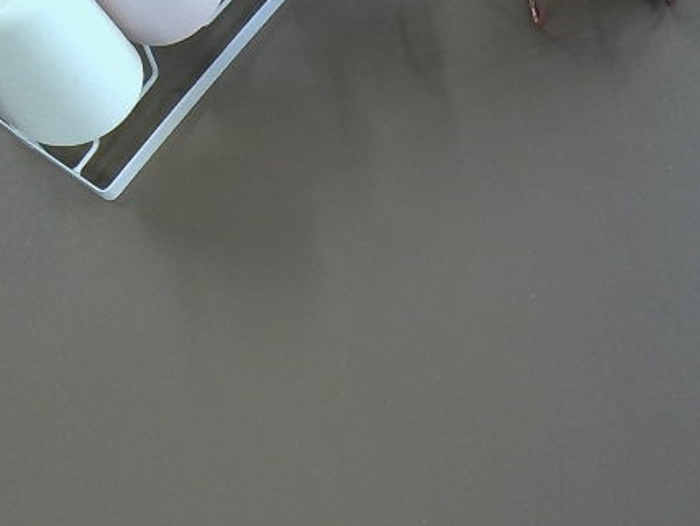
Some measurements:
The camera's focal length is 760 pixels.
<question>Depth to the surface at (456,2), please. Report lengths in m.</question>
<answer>0.522</answer>
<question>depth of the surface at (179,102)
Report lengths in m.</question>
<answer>0.504</answer>
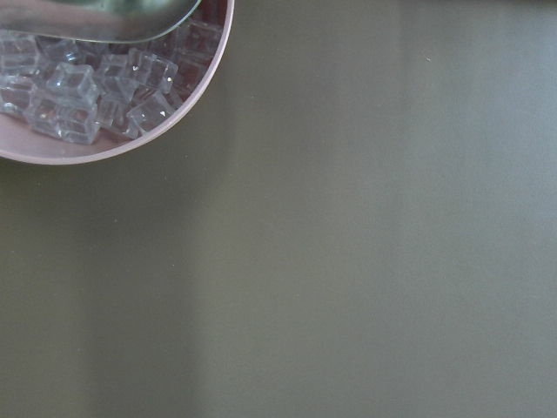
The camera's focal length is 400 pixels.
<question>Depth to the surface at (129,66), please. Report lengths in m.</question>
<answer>0.260</answer>
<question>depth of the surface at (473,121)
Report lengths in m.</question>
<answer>0.336</answer>
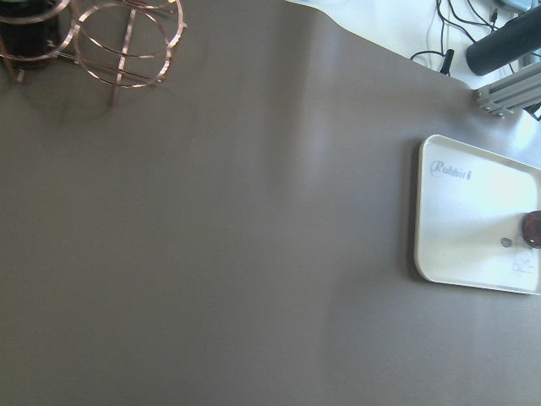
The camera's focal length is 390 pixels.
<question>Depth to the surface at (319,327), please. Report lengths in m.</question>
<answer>0.482</answer>
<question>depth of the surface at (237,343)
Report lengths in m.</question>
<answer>0.438</answer>
